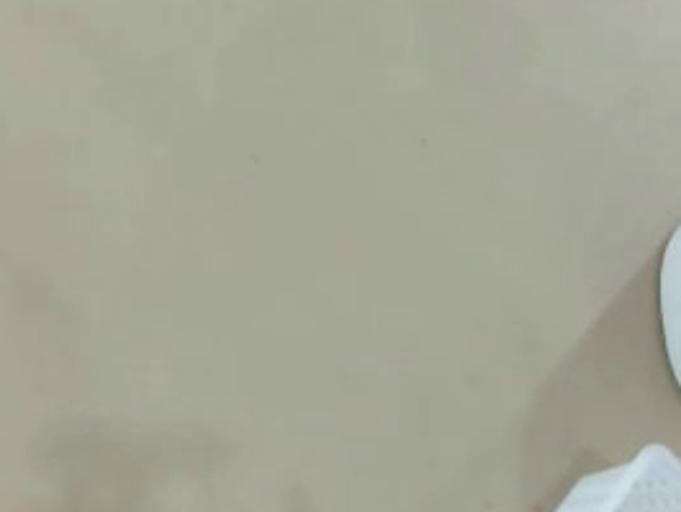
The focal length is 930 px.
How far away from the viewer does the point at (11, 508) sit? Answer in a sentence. Looking through the camera, the point at (11, 508) is about 396 millimetres away.
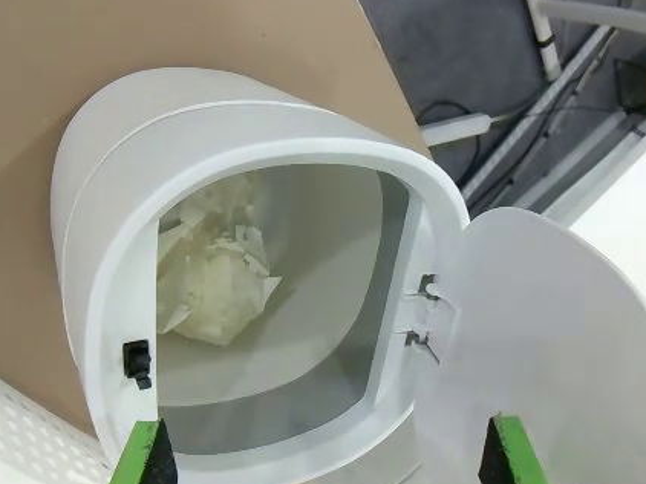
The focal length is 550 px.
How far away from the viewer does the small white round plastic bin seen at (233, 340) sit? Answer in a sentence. Looking through the camera, the small white round plastic bin seen at (233, 340) is about 283 millimetres away.
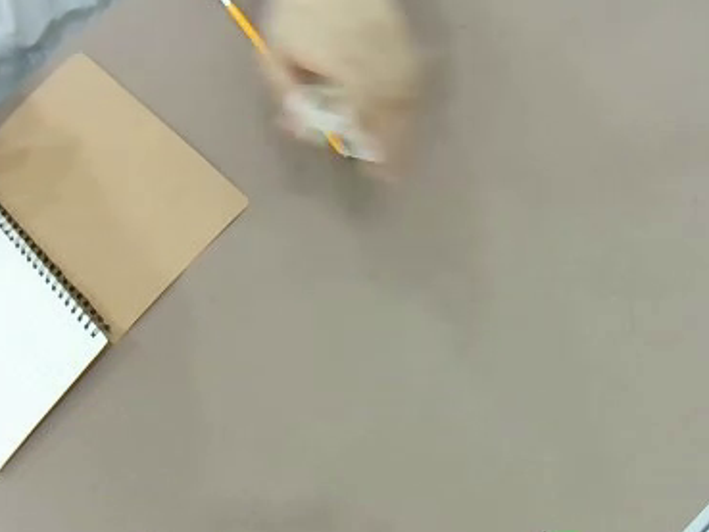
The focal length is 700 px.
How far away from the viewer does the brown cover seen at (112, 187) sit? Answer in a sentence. Looking through the camera, the brown cover seen at (112, 187) is about 494 millimetres away.
